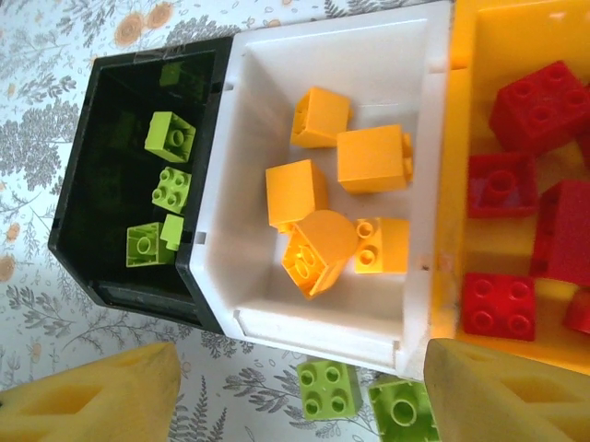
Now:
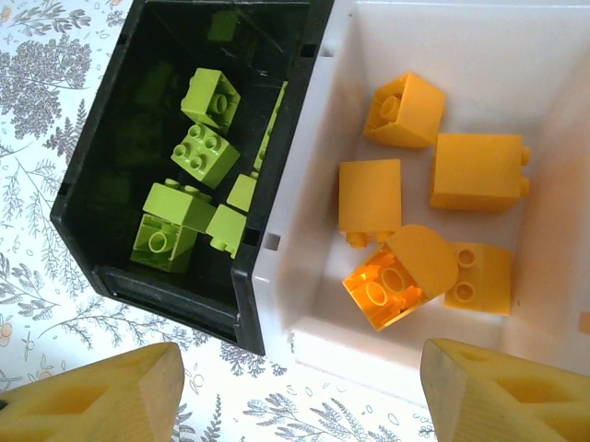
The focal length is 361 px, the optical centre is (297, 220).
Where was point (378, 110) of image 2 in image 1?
[298, 121]
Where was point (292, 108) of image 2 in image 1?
[208, 134]
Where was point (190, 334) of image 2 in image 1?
[176, 329]
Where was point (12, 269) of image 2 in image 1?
[36, 298]
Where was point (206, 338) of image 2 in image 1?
[189, 330]
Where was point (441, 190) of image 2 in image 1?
[342, 179]
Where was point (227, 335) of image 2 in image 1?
[195, 322]
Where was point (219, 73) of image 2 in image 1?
[171, 113]
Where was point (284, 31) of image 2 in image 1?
[207, 73]
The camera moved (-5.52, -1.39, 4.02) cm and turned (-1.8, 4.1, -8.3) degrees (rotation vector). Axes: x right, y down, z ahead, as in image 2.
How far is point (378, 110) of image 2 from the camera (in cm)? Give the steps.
In image 1: (298, 121)
Lens distortion: small
Corrected for the turn = (298, 121) rotated by (1.8, -4.1, 8.3) degrees = (287, 108)
Disparity in x = 287 − 378 = -91 px
Pixels from centre = 287 − 297 = -10 px
Depth = (focal length × move right − pixels from centre × move ahead) ÷ disparity = (361 × (-5.52) − (-10) × 4.02) ÷ (-91) = (-1992.72 − (-40.2)) ÷ (-91) = -1952.52 ÷ (-91) = 21.5 cm
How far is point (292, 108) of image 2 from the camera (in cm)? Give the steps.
In image 1: (208, 134)
Lens distortion: small
Corrected for the turn = (208, 134) rotated by (1.8, -4.1, 8.3) degrees = (194, 106)
Disparity in x = 194 − 292 = -98 px
Pixels from centre = 194 − 297 = -103 px
Depth = (focal length × move right − pixels from centre × move ahead) ÷ disparity = (361 × (-5.52) − (-103) × 4.02) ÷ (-98) = (-1992.72 − (-414.06)) ÷ (-98) = -1578.66 ÷ (-98) = 16.1 cm
